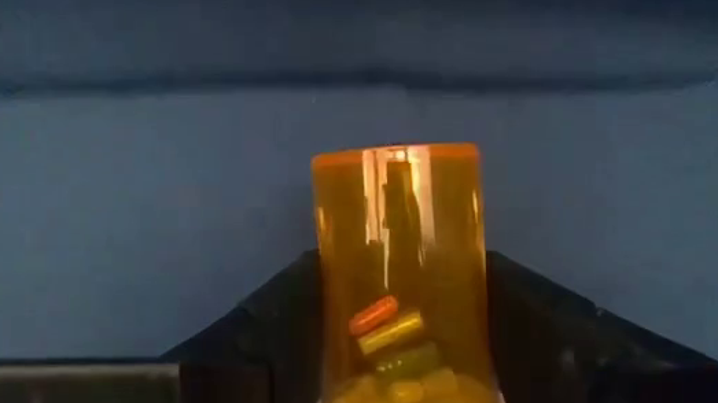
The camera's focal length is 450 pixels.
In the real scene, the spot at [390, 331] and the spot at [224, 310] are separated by 0.07m, point to point.
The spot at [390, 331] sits 0.09m from the camera.
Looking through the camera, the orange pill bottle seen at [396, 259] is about 0.09m away.
